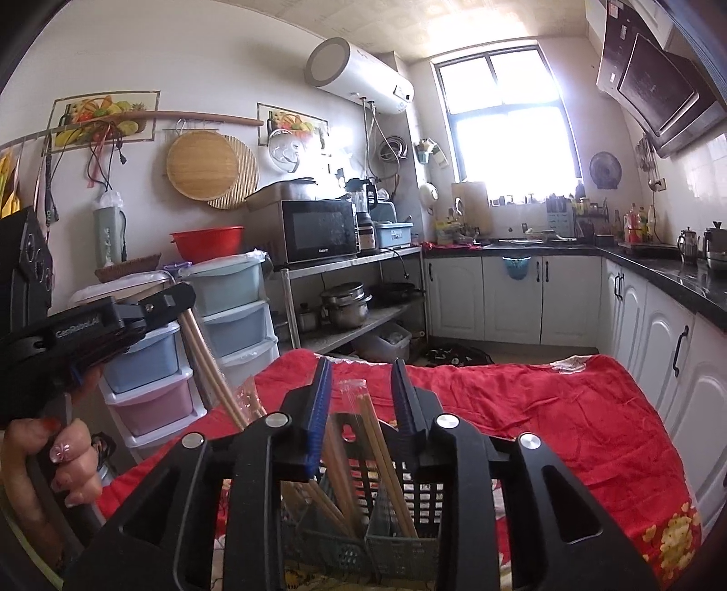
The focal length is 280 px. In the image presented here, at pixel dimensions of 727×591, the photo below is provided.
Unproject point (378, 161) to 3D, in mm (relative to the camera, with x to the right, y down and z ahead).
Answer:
(138, -1104, 2037)

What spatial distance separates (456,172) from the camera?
6.992ft

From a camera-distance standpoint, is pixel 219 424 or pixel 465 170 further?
pixel 465 170

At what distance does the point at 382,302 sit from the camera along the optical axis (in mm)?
1809

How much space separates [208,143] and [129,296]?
81.9 cm

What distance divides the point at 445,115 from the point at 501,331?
6.245 feet

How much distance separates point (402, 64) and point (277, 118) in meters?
1.56

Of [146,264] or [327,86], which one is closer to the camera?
[146,264]

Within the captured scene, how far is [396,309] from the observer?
167.5cm

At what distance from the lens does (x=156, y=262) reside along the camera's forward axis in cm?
72.6

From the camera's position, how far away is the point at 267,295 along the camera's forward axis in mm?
1135

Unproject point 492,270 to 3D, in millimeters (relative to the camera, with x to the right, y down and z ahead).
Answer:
(832, -182, 1626)

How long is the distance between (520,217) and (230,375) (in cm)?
219.3

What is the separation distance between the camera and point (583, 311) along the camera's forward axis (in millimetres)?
1305

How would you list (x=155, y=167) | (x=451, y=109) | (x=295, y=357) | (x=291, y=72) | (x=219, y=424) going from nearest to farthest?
1. (x=219, y=424)
2. (x=295, y=357)
3. (x=155, y=167)
4. (x=291, y=72)
5. (x=451, y=109)

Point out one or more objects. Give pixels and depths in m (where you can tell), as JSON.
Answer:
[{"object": "black counter", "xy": [673, 277]}, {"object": "basket", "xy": [409, 500]}, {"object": "chopsticks", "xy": [214, 378], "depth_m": 0.186}, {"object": "microwave", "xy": [318, 232], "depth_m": 1.143}, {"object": "red quilt", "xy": [545, 409], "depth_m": 0.329}]

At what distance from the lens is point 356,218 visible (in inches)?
56.18

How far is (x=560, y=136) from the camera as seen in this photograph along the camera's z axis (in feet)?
5.04
